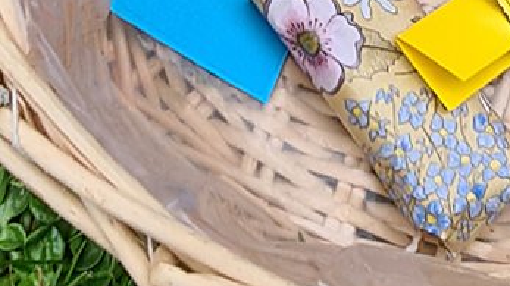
The yellow paper card at pixel (x=462, y=46) is roughly 3.9 cm across.
Measured in 3D, the distance from the blue paper card at pixel (x=200, y=6) to the blue flower patterned wrapping paper at pixel (x=390, y=94) is 8.4 cm.
The distance between the lens and the blue paper card at pixel (x=200, y=6) is 66.7 cm.
In camera coordinates, the blue flower patterned wrapping paper at pixel (x=390, y=94) has a depth of 64.3 cm.
